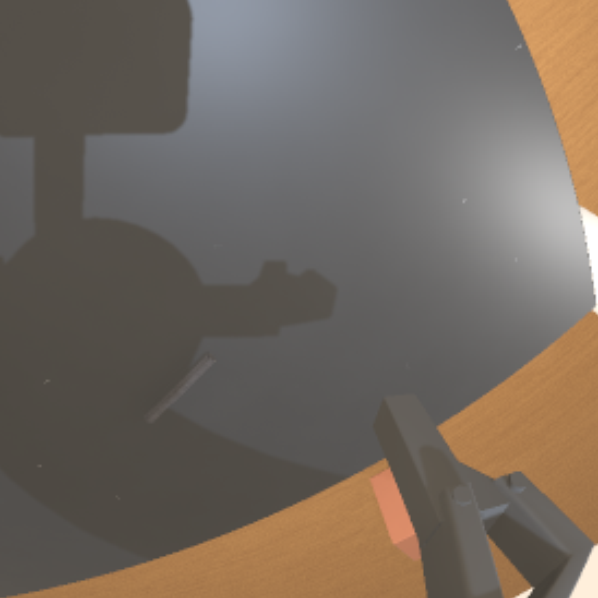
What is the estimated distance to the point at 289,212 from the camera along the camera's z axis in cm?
21.9

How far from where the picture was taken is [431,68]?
19.8cm

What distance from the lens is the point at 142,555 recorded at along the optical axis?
1.193 feet

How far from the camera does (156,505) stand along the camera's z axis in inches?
12.66

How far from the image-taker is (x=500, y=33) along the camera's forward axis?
0.196 m

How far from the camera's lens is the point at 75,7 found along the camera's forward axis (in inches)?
5.78

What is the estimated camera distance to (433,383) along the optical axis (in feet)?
1.015

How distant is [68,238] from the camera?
199 millimetres

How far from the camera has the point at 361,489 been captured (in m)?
1.636

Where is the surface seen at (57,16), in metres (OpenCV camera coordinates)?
(-0.090, -0.111, 0.147)
